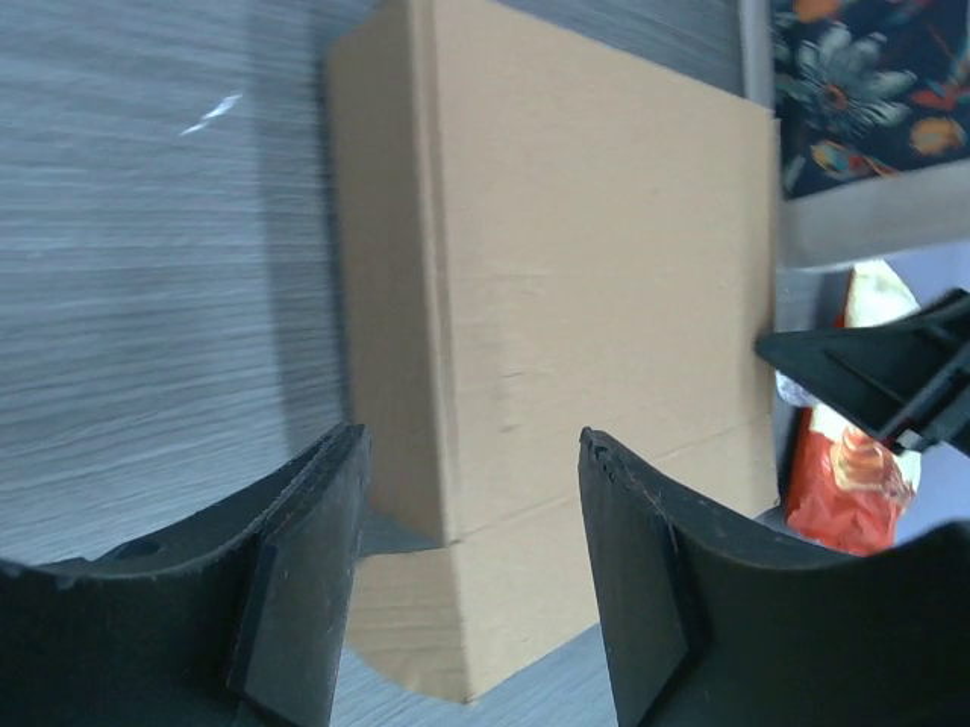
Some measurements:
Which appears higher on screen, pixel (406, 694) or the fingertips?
the fingertips
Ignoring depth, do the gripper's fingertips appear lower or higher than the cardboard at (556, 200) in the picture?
lower
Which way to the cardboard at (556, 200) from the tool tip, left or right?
right
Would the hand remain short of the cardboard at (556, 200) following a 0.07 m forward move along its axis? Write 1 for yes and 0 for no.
1
